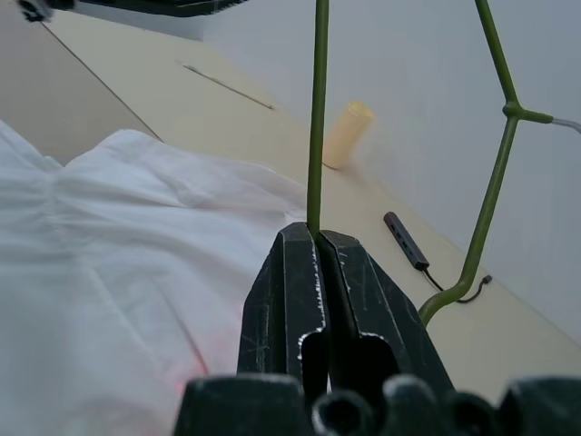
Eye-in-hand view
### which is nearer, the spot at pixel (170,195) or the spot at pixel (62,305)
The spot at pixel (62,305)

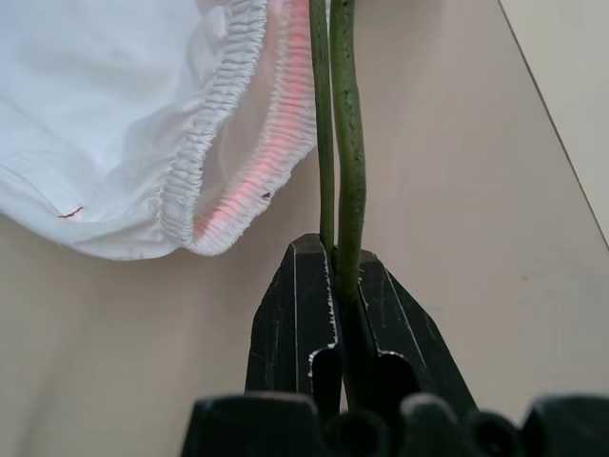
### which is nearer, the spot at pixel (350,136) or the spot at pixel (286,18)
The spot at pixel (350,136)

